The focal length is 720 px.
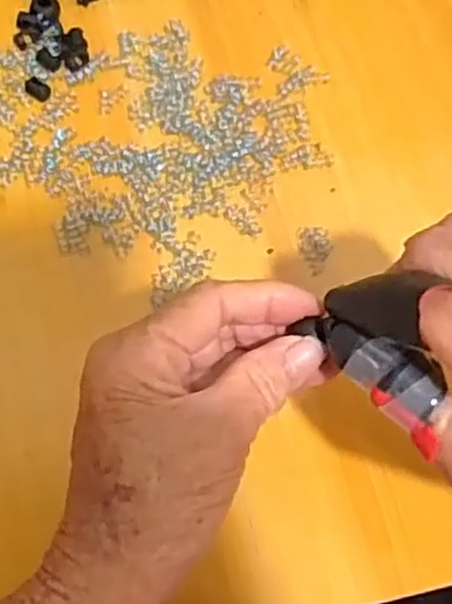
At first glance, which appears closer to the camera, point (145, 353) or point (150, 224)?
point (145, 353)

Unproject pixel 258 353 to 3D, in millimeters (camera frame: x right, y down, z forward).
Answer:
(11, 19, 267)

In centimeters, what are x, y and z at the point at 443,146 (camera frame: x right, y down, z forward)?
(12.0, -8.7, 42.1)

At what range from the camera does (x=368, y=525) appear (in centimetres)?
33.0

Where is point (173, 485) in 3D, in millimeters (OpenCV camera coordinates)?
(-17, 59, 232)

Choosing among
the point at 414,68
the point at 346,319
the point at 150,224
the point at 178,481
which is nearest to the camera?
the point at 178,481

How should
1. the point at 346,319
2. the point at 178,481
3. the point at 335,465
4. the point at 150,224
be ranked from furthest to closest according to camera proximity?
the point at 150,224 → the point at 335,465 → the point at 346,319 → the point at 178,481

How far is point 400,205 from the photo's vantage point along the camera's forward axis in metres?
0.402

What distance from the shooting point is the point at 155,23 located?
1.418 feet

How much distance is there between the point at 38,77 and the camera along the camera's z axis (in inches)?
16.05

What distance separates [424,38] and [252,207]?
0.160 meters

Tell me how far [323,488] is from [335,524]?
1.6 centimetres

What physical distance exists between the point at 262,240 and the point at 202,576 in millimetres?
168

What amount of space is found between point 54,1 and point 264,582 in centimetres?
34.0

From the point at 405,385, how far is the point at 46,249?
20.2cm

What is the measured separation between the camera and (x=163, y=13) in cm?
43.6

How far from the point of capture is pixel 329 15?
0.448 metres

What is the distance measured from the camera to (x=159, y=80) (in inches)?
16.36

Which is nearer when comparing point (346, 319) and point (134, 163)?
point (346, 319)

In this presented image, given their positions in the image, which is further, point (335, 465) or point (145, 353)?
point (335, 465)

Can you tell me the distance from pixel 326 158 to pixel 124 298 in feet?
0.452

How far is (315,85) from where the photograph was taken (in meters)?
0.424

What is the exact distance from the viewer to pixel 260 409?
0.255 metres
